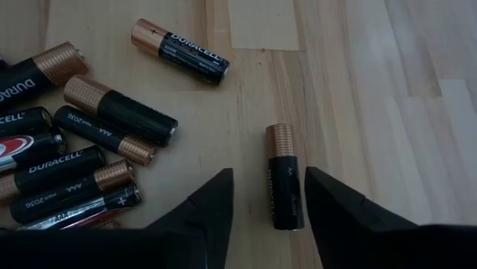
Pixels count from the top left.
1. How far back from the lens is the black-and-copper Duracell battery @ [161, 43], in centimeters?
Maybe 11.6 centimeters.
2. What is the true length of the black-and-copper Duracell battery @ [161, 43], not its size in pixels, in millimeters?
My estimate is 49 millimeters.
